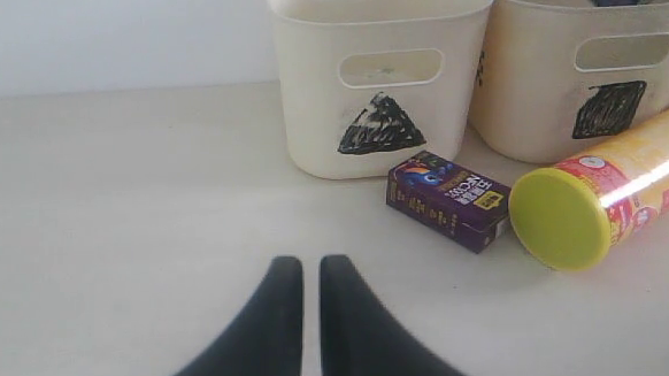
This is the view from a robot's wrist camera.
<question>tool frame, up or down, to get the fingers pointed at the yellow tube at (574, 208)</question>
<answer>Down</answer>
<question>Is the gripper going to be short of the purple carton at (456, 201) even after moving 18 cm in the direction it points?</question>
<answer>Yes</answer>
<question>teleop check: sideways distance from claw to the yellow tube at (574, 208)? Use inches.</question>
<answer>Right: 6.1 in</answer>
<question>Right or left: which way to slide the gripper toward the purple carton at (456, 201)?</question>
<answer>Right</answer>
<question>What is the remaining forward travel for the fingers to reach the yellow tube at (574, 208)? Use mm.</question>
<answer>Roughly 211 mm</answer>
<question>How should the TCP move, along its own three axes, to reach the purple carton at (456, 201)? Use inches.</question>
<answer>Right: 3.9 in, down: 3.6 in, forward: 10.4 in</answer>
